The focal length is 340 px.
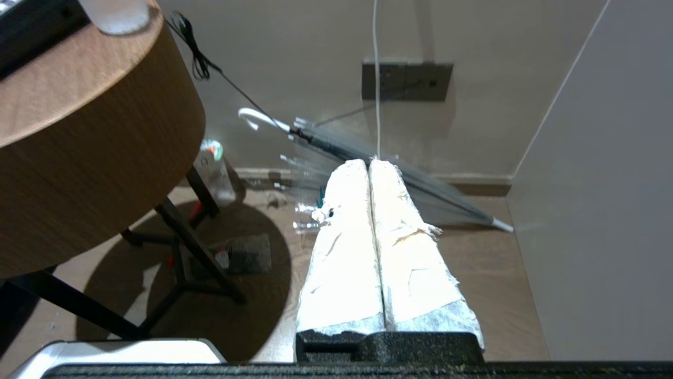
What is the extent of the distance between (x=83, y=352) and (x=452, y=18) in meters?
0.80

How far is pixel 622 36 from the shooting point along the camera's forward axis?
0.52 meters

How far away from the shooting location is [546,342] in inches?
28.08

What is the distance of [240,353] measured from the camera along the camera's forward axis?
0.72 metres

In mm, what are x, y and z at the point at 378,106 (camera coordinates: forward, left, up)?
(720, -88, 178)

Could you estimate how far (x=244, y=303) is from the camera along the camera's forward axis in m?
0.79

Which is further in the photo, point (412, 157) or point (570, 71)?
point (412, 157)

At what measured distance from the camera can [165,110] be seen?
1.336 ft

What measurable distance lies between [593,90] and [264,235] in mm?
775

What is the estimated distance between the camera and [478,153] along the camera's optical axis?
854mm

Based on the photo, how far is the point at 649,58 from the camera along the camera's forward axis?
0.47m

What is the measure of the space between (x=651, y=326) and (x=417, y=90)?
1.747 ft

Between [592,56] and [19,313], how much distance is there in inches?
52.18

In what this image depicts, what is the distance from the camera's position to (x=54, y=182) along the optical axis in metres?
0.32

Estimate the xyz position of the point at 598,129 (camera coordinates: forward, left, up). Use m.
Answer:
(0.571, -0.442, 0.104)

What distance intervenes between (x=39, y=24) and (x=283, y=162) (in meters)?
0.58

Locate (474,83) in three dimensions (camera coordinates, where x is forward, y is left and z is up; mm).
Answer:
(695, -281, 219)

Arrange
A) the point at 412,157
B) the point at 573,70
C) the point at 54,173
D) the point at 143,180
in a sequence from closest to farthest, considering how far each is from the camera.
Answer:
the point at 54,173, the point at 143,180, the point at 573,70, the point at 412,157

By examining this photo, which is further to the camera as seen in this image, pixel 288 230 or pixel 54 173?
pixel 288 230

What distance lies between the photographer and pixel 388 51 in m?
0.65

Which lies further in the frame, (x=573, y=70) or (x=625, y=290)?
(x=573, y=70)

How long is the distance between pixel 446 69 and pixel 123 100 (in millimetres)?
559

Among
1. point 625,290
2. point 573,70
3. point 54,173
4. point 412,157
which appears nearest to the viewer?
point 54,173
